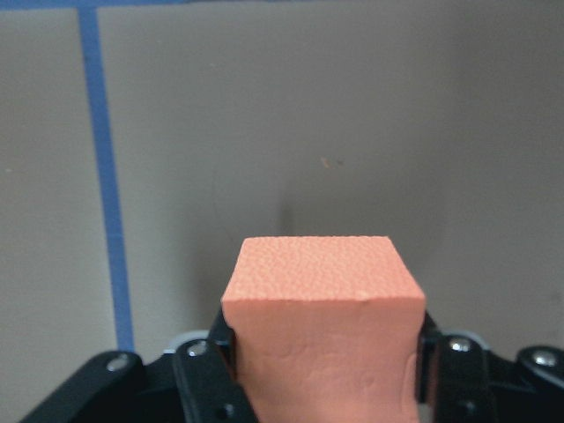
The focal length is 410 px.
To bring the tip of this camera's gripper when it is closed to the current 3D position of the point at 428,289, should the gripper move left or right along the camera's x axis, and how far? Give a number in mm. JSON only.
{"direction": "right", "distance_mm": 61}

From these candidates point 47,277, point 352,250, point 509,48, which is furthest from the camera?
point 47,277

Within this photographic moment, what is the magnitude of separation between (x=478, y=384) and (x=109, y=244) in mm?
190

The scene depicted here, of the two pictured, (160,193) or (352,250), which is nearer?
(352,250)

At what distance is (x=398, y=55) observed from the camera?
0.640ft

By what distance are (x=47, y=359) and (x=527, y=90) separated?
28.9cm

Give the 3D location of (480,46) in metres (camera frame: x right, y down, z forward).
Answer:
(0.089, -0.077, 0.192)

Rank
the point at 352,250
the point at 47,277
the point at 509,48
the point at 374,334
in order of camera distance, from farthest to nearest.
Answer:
the point at 47,277 → the point at 509,48 → the point at 352,250 → the point at 374,334

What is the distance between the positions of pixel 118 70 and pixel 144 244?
0.089 metres

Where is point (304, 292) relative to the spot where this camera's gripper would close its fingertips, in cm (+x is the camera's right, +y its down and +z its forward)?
(-0.7, -1.4, -3.6)

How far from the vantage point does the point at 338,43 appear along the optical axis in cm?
19.6

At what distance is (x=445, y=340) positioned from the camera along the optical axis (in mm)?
112

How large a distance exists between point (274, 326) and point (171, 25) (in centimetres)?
15.4

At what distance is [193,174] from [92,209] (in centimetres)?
5.8

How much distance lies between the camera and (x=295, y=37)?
196 mm

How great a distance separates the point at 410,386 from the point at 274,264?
5.6cm

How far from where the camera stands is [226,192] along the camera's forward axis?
0.211m

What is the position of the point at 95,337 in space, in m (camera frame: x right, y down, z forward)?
(-0.107, 0.070, 0.227)

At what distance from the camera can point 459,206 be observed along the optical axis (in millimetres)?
205

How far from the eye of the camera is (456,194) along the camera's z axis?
8.05 inches

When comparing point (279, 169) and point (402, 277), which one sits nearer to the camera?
point (402, 277)

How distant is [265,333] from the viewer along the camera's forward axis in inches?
4.80

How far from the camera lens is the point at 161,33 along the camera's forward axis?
0.199 metres

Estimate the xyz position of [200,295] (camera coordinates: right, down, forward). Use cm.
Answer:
(-4.7, 4.6, 22.0)

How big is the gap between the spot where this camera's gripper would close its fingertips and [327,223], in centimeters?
6.1

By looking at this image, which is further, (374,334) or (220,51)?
(220,51)

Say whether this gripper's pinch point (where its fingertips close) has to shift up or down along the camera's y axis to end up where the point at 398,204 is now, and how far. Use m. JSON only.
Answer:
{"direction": "up", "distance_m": 0.042}
